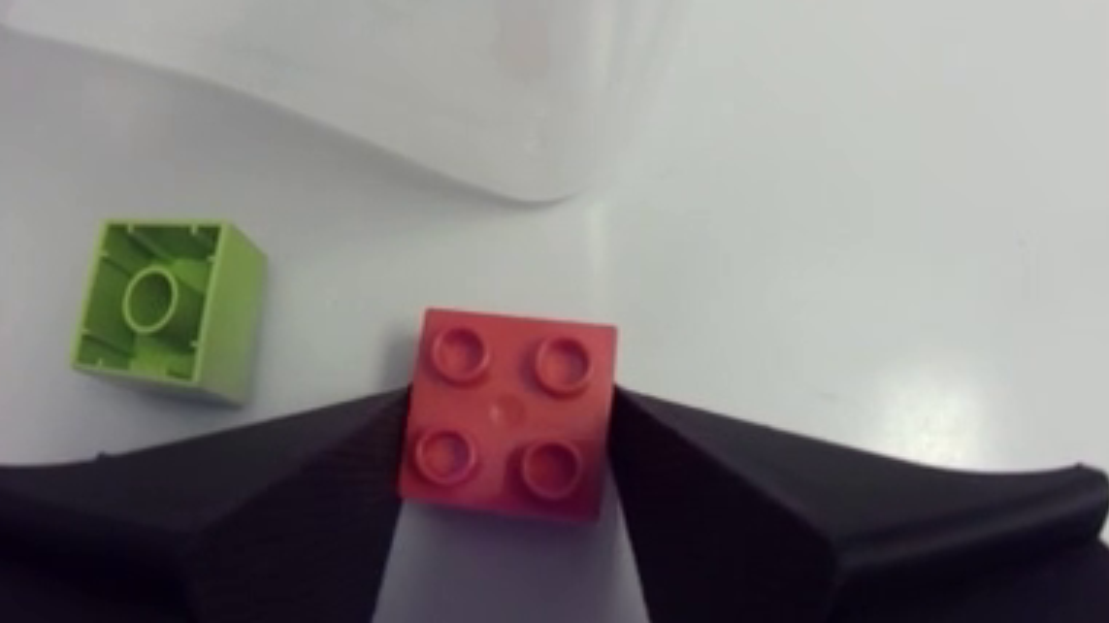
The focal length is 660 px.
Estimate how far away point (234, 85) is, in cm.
15.5
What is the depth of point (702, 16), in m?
0.152
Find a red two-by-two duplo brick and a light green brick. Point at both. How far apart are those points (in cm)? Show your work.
Red two-by-two duplo brick: at (510, 379), depth: about 12.2 cm
Light green brick: at (176, 278), depth: about 11.1 cm
Gap across the image: about 6.5 cm
Depth gap = 12.2 - 11.1 = 1.1 cm
Straight-line distance = sqrt(gap across the image^2 + depth gap^2) = sqrt(6.5^2 + 1.1^2) = 6.6 cm
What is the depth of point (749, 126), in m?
0.139
